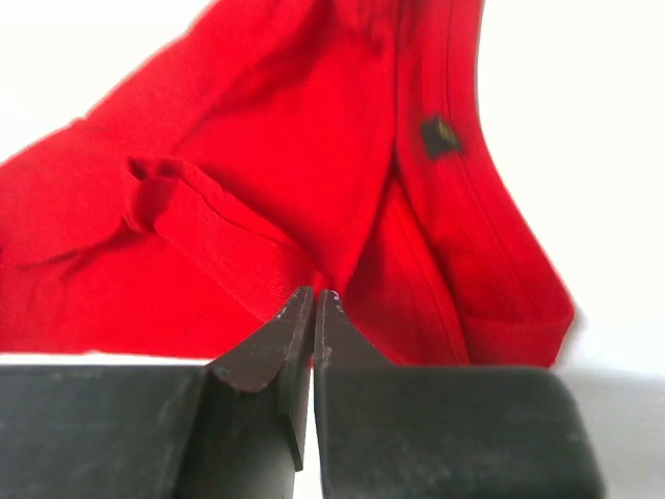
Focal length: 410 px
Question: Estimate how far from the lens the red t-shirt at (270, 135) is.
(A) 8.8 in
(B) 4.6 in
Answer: (A)

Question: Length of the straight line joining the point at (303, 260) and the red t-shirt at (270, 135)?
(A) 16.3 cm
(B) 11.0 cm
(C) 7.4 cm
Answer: (C)

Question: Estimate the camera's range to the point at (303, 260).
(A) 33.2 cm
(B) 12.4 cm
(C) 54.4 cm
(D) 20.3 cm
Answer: (D)

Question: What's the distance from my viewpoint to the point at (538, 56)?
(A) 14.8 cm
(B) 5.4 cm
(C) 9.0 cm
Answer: (A)

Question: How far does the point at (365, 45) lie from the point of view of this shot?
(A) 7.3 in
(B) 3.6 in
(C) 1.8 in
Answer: (A)

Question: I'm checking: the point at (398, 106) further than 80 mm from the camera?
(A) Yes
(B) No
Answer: (A)

